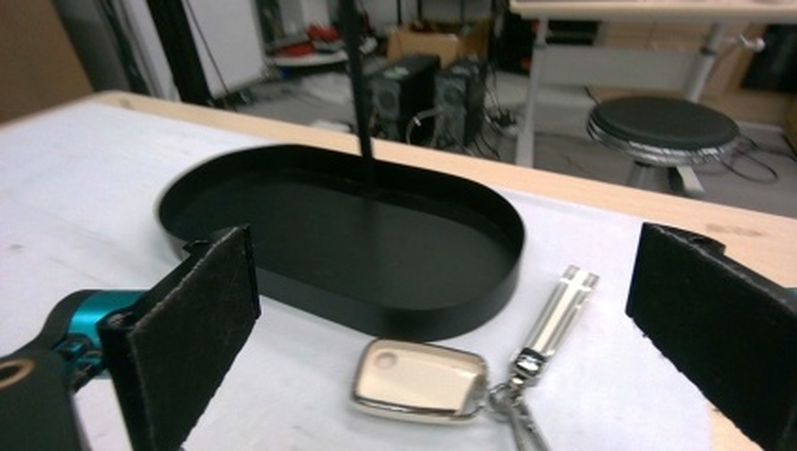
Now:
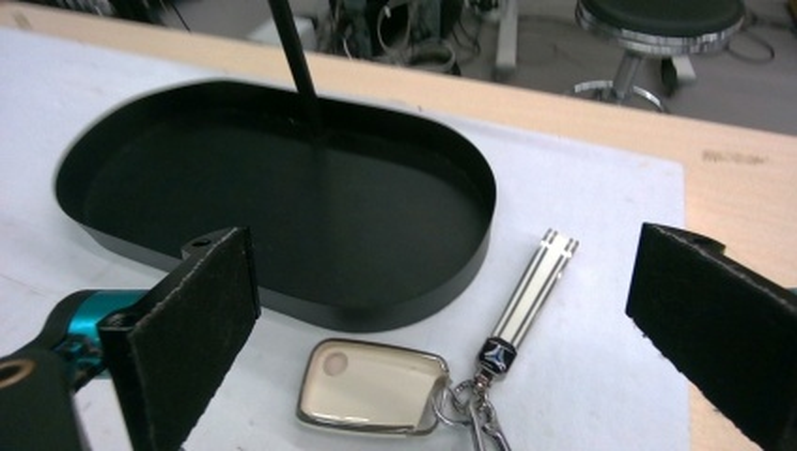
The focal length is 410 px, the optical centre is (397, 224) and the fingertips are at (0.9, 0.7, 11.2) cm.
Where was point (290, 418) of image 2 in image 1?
[342, 404]
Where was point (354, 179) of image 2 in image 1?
[401, 225]
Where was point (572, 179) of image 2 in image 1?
[590, 235]
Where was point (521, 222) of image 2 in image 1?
[547, 265]
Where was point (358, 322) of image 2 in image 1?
[403, 332]
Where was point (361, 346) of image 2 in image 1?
[409, 346]
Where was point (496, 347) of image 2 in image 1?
[528, 356]
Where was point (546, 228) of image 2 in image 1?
[567, 265]
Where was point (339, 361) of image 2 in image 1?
[388, 359]
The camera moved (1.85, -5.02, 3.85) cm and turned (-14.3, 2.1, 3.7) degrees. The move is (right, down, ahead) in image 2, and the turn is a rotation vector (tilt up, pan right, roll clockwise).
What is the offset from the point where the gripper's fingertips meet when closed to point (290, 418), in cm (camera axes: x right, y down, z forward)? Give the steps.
Same point in image 1: (342, 404)
Lens distortion: small
With the camera's turn undone = (342, 404) rotated by (14.3, -2.1, -3.7) degrees = (339, 296)
Disparity in y = 296 − 418 = -122 px
Pixels from centre = 296 − 224 = 72 px
Depth = (focal length × move down − pixels from centre × move ahead) / disparity = (410 × (-5.02) − 72 × 3.85) / (-122) = (-2058.2 − 277.2) / (-122) = -2335.4 / (-122) = 19.1 cm
Right of the camera = (x − centre x) × depth / focal length = (290 − 397) × 19.1 / 410 = -5.0 cm
Down from the camera = (y − centre y) × depth / focal length = (418 − 224) × 19.1 / 410 = 9.0 cm
From the fingertips = (right, down, depth) − fingertips = (-5.0, 9.0, 19.1) − (0.9, 0.7, 11.2) = (-5.9, 8.3, 7.9) cm
If I closed now, would that point be between the fingertips? no
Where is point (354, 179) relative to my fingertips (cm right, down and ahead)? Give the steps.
Same point in image 1: (401, 225)
Lens distortion: small
With the camera's turn undone = (401, 225) rotated by (14.3, -2.1, -3.7) degrees = (382, 121)
Disparity in y = 121 − 179 = -58 px
Pixels from centre = 121 − 224 = -103 px
Depth = (focal length × move down − pixels from centre × move ahead) / disparity = (410 × (-5.02) − (-103) × 3.85) / (-58) = (-2058.2 − (-396.55)) / (-58) = -1661.65 / (-58) = 28.6 cm
Right of the camera = (x − centre x) × depth / focal length = (354 − 397) × 28.6 / 410 = -3.0 cm
Down from the camera = (y − centre y) × depth / focal length = (179 − 224) × 28.6 / 410 = -3.1 cm
From the fingertips = (right, down, depth) − fingertips = (-3.0, -3.1, 28.6) − (0.9, 0.7, 11.2) = (-3.9, -3.8, 17.4) cm
If I closed now, would that point be between the fingertips? no
